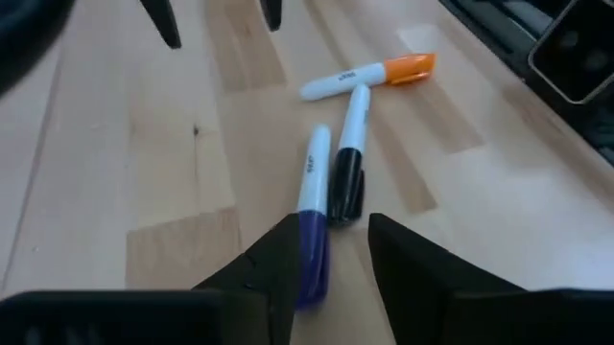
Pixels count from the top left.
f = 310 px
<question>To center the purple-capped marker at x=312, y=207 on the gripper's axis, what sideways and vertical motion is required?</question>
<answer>0.9cm to the left, 0.0cm up</answer>
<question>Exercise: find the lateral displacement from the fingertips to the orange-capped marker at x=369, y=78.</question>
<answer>2.4cm to the right</answer>
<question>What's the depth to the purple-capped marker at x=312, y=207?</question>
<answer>12.6cm</answer>
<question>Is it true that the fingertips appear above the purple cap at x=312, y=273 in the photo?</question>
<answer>yes</answer>
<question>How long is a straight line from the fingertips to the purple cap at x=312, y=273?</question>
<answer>1.9cm</answer>
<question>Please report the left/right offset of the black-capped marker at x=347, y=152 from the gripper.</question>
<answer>0.7cm to the right</answer>
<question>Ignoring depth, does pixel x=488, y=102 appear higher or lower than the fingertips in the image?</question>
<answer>higher</answer>
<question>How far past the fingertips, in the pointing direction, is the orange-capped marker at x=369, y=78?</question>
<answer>8.9cm</answer>
